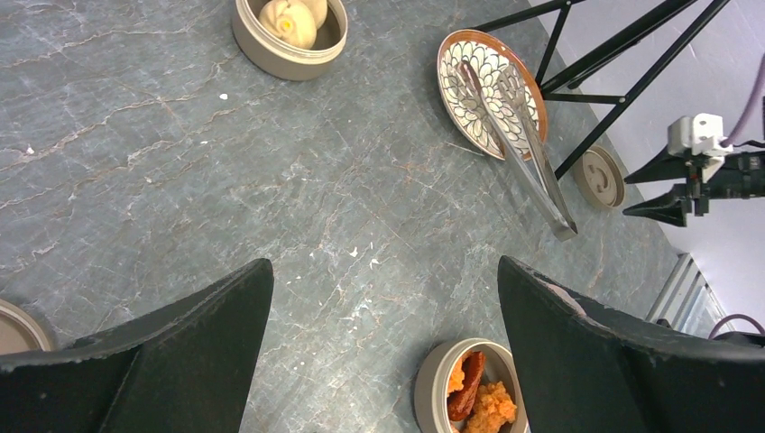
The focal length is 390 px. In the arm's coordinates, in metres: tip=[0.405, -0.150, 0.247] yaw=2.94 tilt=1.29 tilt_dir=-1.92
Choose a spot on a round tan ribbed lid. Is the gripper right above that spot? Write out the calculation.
Round tan ribbed lid: at (24, 337)
Going straight down, the gripper lands at: (265, 325)
Gap right in the image: about -0.158 m
Gap up in the image: about -0.017 m
Image right, in the arm's axes = (cos(yaw), sin(yaw)) = (cos(2.94), sin(2.94)) = (-0.980, 0.200)
Image up, in the arm's axes = (-sin(yaw), cos(yaw)) = (-0.200, -0.980)
Move = gap right * image right + gap up * image up = -0.158 * (-0.980, 0.200) + (-0.017) * (-0.200, -0.980) = (0.158, -0.015) m
Goal = tip + move = (0.405, -0.150) + (0.158, -0.015) = (0.563, -0.165) m
Distance to move = sqrt(0.158^2 + (-0.015)^2) = 0.159 m
Lined up (within 0.02 m)? 0.159 >= 0.02, so no
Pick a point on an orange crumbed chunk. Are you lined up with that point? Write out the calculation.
Orange crumbed chunk: at (495, 408)
Going straight down, the gripper lands at: (265, 325)
Gap right in the image: about 0.234 m
Gap up in the image: about -0.076 m
Image right, in the arm's axes = (cos(yaw), sin(yaw)) = (cos(2.94), sin(2.94)) = (-0.980, 0.200)
Image up, in the arm's axes = (-sin(yaw), cos(yaw)) = (-0.200, -0.980)
Move = gap right * image right + gap up * image up = 0.234 * (-0.980, 0.200) + (-0.076) * (-0.200, -0.980) = (-0.214, 0.121) m
Goal = tip + move = (0.405, -0.150) + (-0.214, 0.121) = (0.191, -0.029) m
Distance to move = sqrt((-0.214)^2 + 0.121^2) = 0.246 m
Lined up (within 0.02 m)? 0.246 >= 0.02, so no
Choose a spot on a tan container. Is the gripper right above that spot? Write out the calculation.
Tan container: at (293, 63)
Going straight down, the gripper lands at: (265, 325)
Gap right in the image: about -0.007 m (measured in the arm's xy plane; from this camera angle, the point appears right of the landing spot)
Gap up in the image: about 0.251 m
Image right, in the arm's axes = (cos(yaw), sin(yaw)) = (cos(2.94), sin(2.94)) = (-0.980, 0.200)
Image up, in the arm's axes = (-sin(yaw), cos(yaw)) = (-0.200, -0.980)
Move = gap right * image right + gap up * image up = -0.007 * (-0.980, 0.200) + 0.251 * (-0.200, -0.980) = (-0.043, -0.247) m
Goal = tip + move = (0.405, -0.150) + (-0.043, -0.247) = (0.362, -0.397) m
Distance to move = sqrt((-0.043)^2 + (-0.247)^2) = 0.251 m
Lined up (within 0.02 m)? 0.251 >= 0.02, so no
